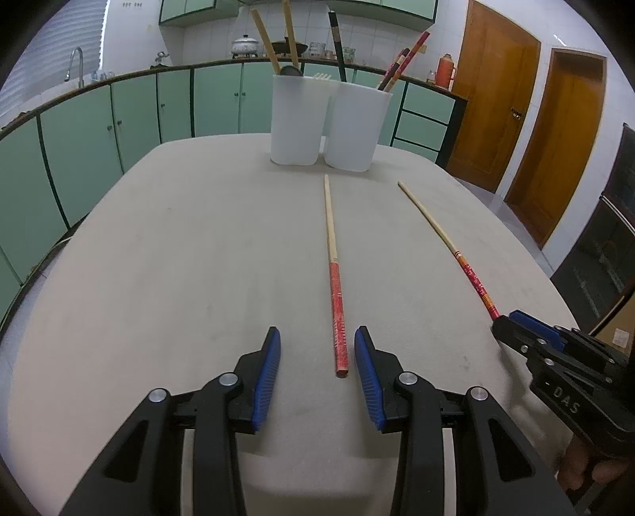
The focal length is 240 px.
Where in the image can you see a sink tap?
(81, 67)

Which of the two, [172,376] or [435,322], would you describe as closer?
[172,376]

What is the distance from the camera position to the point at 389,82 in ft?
0.729

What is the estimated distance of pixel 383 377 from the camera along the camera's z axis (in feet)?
0.270

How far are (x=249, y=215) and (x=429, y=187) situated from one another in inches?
10.46

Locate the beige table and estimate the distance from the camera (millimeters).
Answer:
[159, 258], 157 millimeters

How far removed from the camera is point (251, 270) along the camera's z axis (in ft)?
0.531

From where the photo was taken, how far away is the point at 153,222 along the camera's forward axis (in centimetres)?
18.6

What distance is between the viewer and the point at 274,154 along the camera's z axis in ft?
0.967

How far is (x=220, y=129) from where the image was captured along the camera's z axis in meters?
1.648

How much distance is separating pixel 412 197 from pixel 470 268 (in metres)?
0.127

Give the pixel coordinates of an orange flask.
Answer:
[445, 72]

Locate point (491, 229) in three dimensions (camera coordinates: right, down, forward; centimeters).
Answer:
(24.0, -5.7, 27.2)

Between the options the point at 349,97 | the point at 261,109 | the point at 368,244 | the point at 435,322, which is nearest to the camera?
the point at 435,322

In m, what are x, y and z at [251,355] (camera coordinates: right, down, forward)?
(-0.028, 0.036, 0.096)

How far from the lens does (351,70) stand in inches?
48.21

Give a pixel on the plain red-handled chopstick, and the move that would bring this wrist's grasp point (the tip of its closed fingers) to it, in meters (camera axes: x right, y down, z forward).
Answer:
[335,286], offset (0.012, -0.024, 0.026)

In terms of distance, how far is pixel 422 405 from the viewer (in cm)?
6.3

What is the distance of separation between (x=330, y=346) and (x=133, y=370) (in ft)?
0.373

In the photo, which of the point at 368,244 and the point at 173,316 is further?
the point at 368,244

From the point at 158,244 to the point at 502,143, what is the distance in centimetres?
280.1
